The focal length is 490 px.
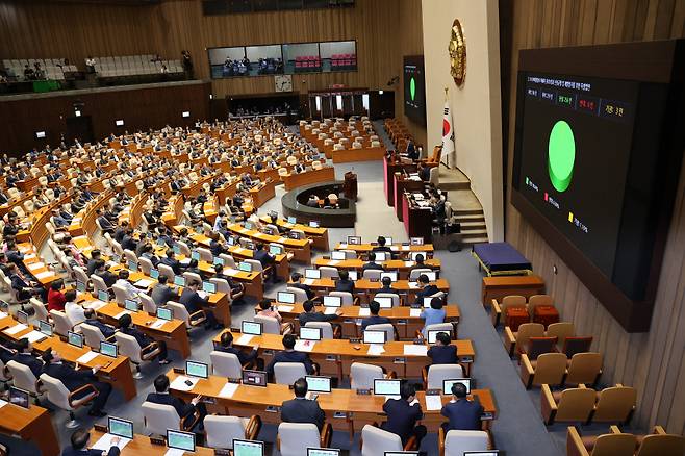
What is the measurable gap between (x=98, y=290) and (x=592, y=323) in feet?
33.2

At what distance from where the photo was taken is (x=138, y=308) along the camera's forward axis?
10.3 meters

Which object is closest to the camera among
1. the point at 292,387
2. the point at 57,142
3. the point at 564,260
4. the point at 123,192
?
the point at 292,387

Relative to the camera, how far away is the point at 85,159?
25578mm

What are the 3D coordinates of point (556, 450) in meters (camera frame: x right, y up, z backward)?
(2.93, -3.05, -6.78)

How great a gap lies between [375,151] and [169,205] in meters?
12.4

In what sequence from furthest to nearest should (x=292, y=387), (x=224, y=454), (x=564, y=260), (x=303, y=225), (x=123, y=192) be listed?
(x=123, y=192), (x=303, y=225), (x=564, y=260), (x=292, y=387), (x=224, y=454)

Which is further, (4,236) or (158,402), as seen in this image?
(4,236)

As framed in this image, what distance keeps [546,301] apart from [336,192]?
12387 millimetres

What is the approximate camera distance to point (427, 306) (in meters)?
9.76

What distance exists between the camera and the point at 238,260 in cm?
1345

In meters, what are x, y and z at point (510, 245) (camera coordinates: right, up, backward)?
(4.25, -0.43, -12.51)

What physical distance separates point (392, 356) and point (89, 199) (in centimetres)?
1575

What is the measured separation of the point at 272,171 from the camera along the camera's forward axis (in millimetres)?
22688

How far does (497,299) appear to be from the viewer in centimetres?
1080

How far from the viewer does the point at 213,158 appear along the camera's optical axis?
24984 mm

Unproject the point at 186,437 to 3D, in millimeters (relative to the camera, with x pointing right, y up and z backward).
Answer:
(-1911, -2576, -6070)

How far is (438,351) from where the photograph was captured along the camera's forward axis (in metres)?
7.62

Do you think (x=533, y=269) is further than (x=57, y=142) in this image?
No

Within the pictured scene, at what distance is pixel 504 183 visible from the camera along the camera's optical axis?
13219mm

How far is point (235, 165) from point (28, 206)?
29.3 ft

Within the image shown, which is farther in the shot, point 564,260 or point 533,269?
point 533,269

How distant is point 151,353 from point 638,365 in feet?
26.1
